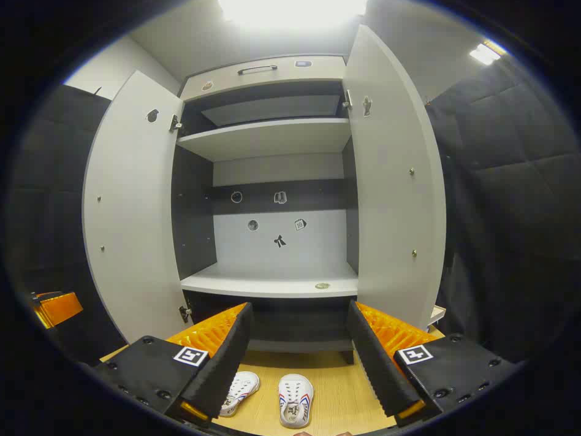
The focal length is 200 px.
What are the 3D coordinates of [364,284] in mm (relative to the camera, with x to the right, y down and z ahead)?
(142, 144, 335)

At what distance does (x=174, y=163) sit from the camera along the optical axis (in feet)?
1.463

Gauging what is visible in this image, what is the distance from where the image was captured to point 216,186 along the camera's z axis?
69.2 centimetres

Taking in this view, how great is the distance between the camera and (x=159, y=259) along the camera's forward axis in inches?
14.42

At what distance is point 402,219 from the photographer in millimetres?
193

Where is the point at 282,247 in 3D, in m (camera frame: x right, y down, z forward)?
(-0.030, 0.118, 0.683)

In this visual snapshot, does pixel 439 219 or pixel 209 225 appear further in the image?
pixel 209 225

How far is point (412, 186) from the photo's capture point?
6.53 inches

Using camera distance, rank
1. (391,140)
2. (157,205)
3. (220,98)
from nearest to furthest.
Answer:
(391,140)
(157,205)
(220,98)

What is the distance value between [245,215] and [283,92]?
0.483 meters

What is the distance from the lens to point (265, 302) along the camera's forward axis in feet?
2.202

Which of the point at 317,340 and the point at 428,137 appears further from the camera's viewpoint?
the point at 317,340

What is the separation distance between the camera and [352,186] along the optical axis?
548 mm

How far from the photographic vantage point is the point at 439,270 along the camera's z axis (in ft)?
0.419

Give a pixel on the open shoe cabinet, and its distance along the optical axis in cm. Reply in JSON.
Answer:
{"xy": [274, 279], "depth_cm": 48.6}

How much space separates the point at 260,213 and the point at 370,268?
0.462 metres

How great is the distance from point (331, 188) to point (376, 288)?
45.9 centimetres

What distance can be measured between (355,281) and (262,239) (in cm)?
37.1
